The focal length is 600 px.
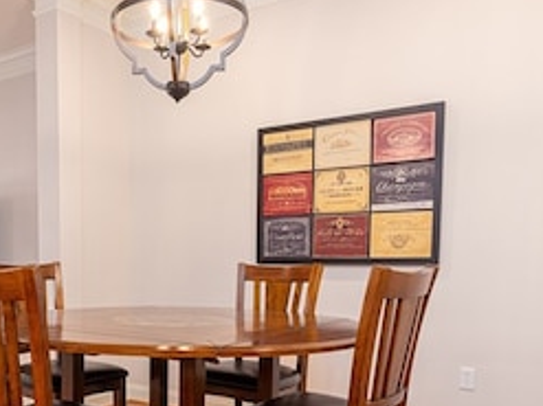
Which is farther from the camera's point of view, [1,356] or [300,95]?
[300,95]

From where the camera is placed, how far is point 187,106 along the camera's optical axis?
4.10 metres

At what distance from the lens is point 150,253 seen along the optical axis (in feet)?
13.6

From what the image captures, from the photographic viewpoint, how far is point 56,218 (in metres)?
3.69

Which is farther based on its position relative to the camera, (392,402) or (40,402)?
(392,402)

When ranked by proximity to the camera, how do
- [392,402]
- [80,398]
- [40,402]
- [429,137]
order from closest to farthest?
[40,402] → [392,402] → [80,398] → [429,137]

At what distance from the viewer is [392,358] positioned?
176cm

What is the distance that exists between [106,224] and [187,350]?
2730mm

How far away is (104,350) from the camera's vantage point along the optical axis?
58.1 inches

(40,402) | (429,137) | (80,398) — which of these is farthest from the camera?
(429,137)

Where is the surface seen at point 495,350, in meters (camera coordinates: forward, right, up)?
(3.22, 1.07, -0.76)

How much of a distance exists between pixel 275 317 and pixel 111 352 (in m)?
1.17

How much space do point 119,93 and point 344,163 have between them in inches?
66.7

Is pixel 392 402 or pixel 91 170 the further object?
pixel 91 170

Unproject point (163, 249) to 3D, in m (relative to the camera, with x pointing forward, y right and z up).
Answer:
(4.10, -0.76, -0.32)

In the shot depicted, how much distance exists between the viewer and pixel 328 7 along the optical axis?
3779 millimetres

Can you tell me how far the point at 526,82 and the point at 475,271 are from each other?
91cm

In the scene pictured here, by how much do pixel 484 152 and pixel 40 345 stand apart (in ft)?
8.52

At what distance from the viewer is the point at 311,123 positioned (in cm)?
370

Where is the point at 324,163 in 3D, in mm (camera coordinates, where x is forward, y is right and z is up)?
(3634, 257, 200)

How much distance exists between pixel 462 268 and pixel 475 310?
22 cm

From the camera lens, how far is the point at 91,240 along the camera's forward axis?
3.89 m

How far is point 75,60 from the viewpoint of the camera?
3.89 m
